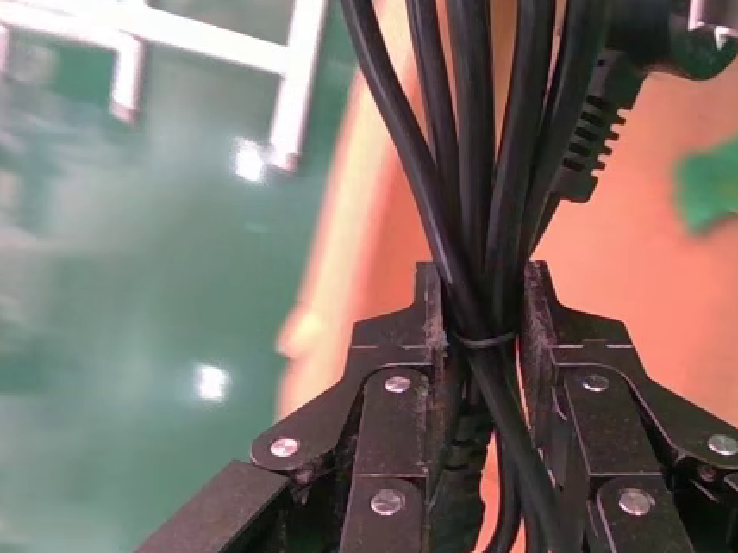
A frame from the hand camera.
**Question:** Point (540, 145) or point (249, 481), which one's closer?
**Answer:** point (249, 481)

**Question:** Which one is deeper in the image, point (164, 305) or point (594, 279)?
**Answer:** Looks like point (164, 305).

**Question:** If I drew a straight line from point (718, 440) to point (540, 145), how long would it be? No need to be exact.
**Answer:** About 63 millimeters apart.

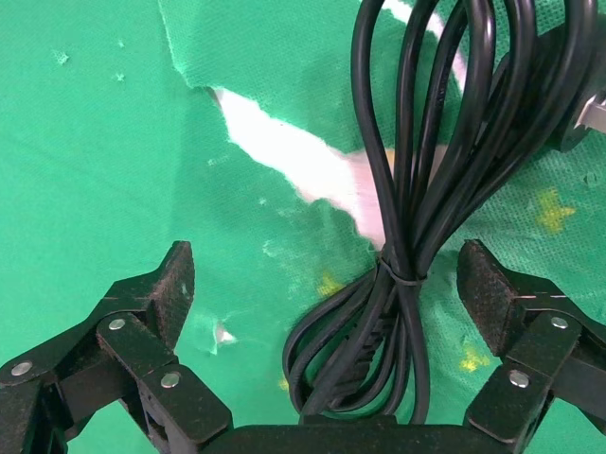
**Question:** Point (581, 231) or point (63, 121), which one's closer?
**Answer:** point (581, 231)

**Question:** Which one is deeper in the image, point (211, 418) or point (399, 338)?
**Answer:** Looks like point (399, 338).

**Question:** If I drew a straight line from point (399, 338) to point (581, 231), how long would it be? No need to be exact.
**Answer:** About 82 millimeters apart.

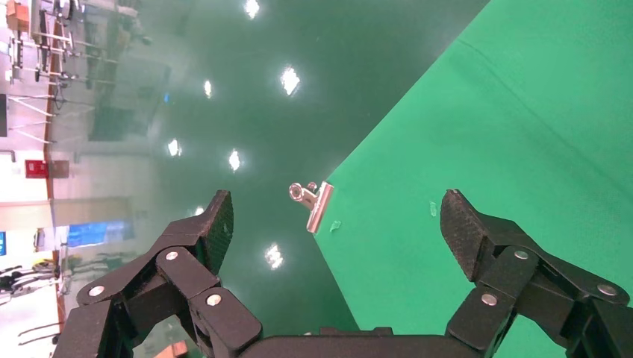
**Question:** Point (306, 279) or point (567, 163), which one's closer?
**Answer:** point (567, 163)

**Question:** Which one is deeper in the image, the metal clip seen at (312, 205) or point (11, 122)?
**Answer:** Looks like point (11, 122).

**Question:** If I drew a straight line from point (11, 122) to the metal clip seen at (312, 205), how long would it be? No need to be exact.
**Answer:** About 3728 millimeters apart.

